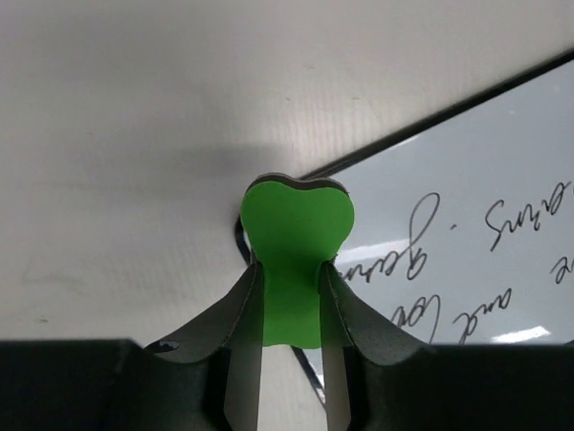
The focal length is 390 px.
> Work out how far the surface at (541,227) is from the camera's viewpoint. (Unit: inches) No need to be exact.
Approximately 10 in
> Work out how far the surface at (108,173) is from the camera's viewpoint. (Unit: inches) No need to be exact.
Approximately 8 in
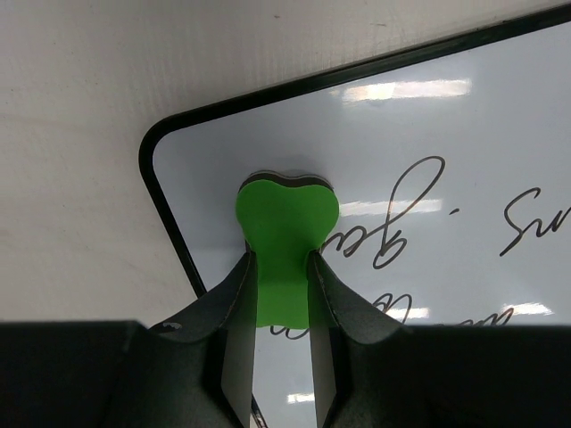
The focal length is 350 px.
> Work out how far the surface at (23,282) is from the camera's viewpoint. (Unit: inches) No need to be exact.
Approximately 7 in
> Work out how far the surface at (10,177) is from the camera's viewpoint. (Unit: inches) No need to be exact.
Approximately 6 in
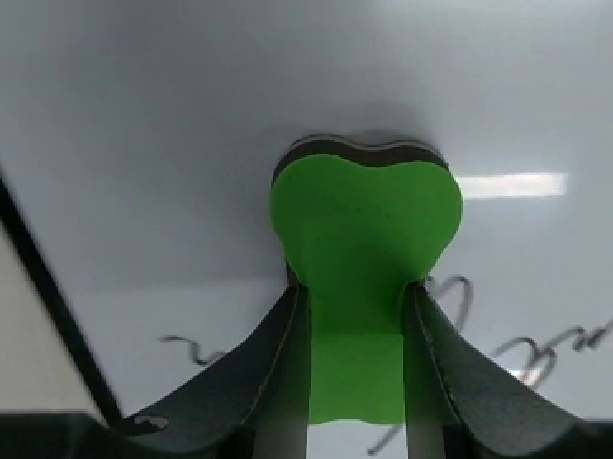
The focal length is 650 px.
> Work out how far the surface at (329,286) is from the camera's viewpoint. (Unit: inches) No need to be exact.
Approximately 6 in
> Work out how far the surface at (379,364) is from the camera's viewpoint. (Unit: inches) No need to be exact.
Approximately 6 in
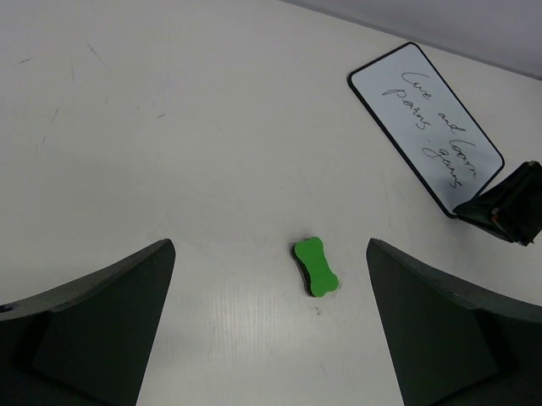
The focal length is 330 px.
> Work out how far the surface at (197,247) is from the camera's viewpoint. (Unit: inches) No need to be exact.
Approximately 15 in
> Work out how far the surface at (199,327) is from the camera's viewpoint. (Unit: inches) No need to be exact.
Approximately 14 in
